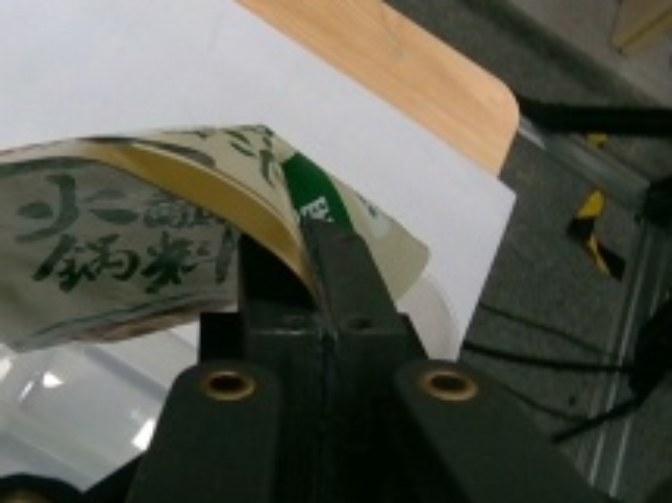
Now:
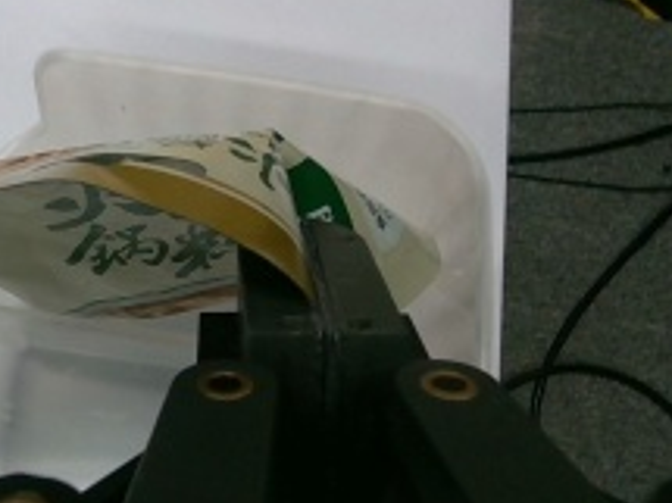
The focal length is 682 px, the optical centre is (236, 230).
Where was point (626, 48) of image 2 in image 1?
[574, 285]
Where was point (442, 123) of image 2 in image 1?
[443, 295]
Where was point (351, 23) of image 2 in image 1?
[390, 191]
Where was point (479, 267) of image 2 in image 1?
hidden
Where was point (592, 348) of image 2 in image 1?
out of view
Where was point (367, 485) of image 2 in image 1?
on the gripper
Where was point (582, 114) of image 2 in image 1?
[520, 325]
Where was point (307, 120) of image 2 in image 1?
hidden
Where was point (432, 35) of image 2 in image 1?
[444, 224]
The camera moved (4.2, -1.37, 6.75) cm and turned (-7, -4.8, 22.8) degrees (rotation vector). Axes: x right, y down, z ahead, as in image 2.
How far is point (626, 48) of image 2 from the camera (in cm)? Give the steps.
Same point in image 1: (574, 285)
Lens distortion: small
Corrected for the turn = (574, 285) rotated by (7, 4.8, -22.8) degrees = (629, 50)
Disparity in x = 629 − 626 = 3 px, too small to triangulate
Estimated depth ≈ 104.8 cm
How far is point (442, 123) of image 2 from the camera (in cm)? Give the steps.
Same point in image 1: (443, 295)
Lens distortion: small
Corrected for the turn = (443, 295) rotated by (7, 4.8, -22.8) degrees = (499, 115)
Disparity in x = 499 − 442 = 57 px
Pixels from centre = 499 − 236 = 263 px
Depth = (focal length × move right − pixels from centre × move ahead) / disparity = (682 × 4.2 − 263 × 6.75) / 57 = (2864.4 − 1775.25) / 57 = 1089.15 / 57 = 19.1 cm
